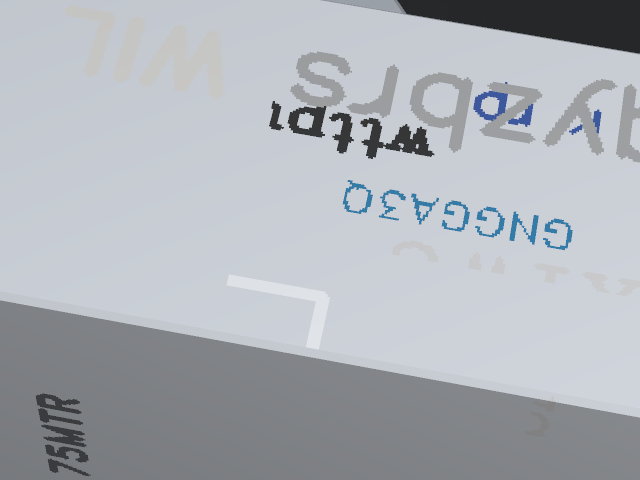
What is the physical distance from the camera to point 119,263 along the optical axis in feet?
0.776

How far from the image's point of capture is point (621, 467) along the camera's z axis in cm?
24.0

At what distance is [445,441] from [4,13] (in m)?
0.082

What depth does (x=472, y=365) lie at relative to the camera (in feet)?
0.757

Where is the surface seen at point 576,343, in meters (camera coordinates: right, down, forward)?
(0.031, 0.013, 0.233)

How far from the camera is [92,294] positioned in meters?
0.234

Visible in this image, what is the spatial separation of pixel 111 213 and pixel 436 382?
0.046 metres

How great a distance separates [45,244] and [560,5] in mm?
800

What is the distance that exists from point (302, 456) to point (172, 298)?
34 mm

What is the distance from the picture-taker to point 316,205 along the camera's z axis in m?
0.242

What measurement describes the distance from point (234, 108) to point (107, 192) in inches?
0.82

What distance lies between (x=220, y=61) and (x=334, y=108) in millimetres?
17

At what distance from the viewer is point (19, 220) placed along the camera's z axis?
0.239 metres

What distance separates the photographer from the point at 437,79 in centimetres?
25.4

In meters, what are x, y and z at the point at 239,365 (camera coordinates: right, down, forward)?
(-0.010, 0.016, 0.236)

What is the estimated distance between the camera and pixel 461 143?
9.77 inches

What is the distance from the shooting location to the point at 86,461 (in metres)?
0.269

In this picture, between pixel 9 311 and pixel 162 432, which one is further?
pixel 162 432

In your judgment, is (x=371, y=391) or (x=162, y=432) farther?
(x=162, y=432)

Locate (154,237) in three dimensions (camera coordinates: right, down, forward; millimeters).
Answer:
(-21, 0, 239)
